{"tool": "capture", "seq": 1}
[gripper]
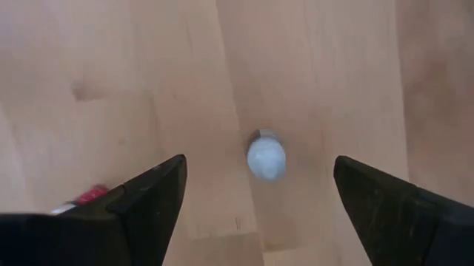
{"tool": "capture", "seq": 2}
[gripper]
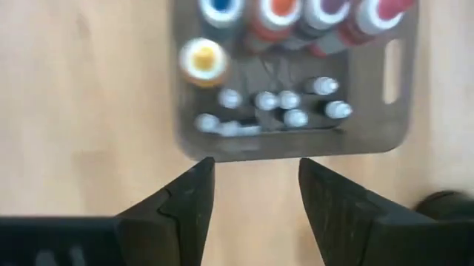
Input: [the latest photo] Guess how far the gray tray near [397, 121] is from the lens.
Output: approximately 0.295 metres
